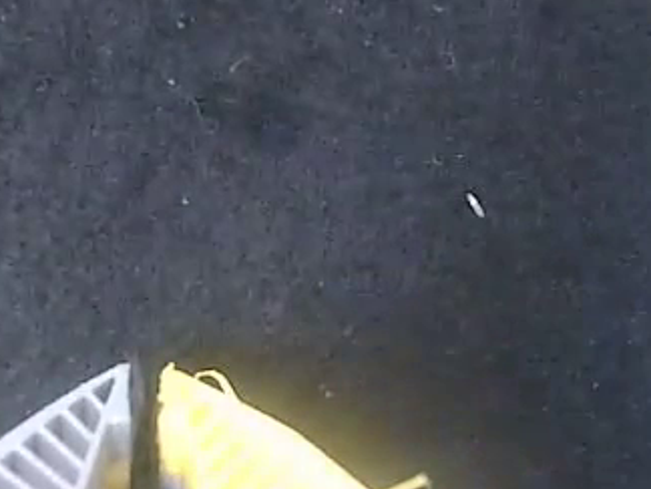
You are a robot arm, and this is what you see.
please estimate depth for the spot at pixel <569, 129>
About 5.9 inches.
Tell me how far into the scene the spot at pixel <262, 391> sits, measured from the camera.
About 5.4 inches.
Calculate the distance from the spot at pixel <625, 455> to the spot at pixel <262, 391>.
About 2.3 inches.
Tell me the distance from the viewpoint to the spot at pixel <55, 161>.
About 5.2 inches.
